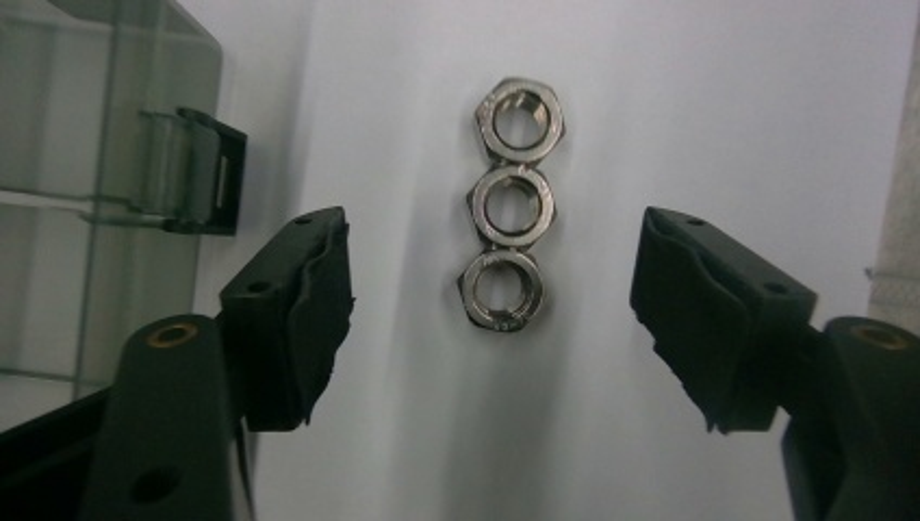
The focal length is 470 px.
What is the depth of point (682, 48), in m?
0.128
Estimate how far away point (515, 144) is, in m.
0.127
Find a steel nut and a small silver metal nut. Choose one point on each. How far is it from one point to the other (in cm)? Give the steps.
Steel nut: pixel (519, 92), depth: about 12.0 cm
Small silver metal nut: pixel (519, 179), depth: about 12.2 cm
Difference across the image: about 2.2 cm
Depth difference = 12.2 - 12.0 = 0.2 cm
Distance = sqrt(difference across the image^2 + depth difference^2) = sqrt(2.2^2 + 0.2^2) = 2.2 cm
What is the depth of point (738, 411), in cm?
7.7
